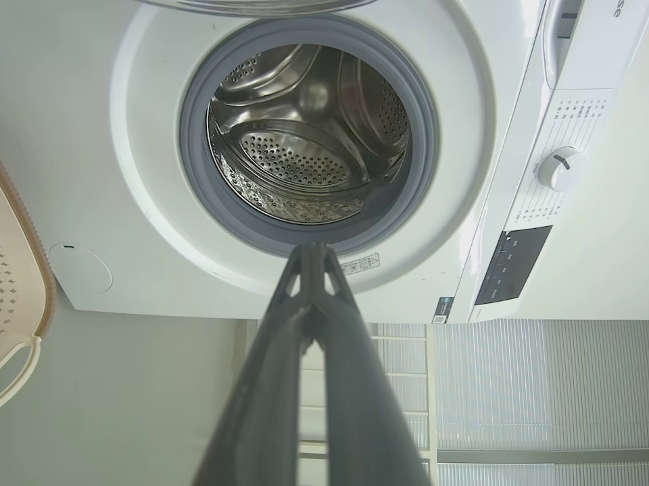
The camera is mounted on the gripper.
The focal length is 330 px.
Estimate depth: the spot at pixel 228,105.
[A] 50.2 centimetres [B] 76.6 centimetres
[B]

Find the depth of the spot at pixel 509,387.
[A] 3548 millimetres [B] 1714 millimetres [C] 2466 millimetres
[B]

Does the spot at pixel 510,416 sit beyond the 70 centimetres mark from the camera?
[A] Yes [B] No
[A]

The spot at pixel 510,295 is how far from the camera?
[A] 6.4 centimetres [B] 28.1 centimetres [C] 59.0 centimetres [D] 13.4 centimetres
[C]

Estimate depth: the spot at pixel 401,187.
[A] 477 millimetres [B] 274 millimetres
[A]

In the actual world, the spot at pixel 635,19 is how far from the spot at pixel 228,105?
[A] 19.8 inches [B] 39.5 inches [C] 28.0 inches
[C]

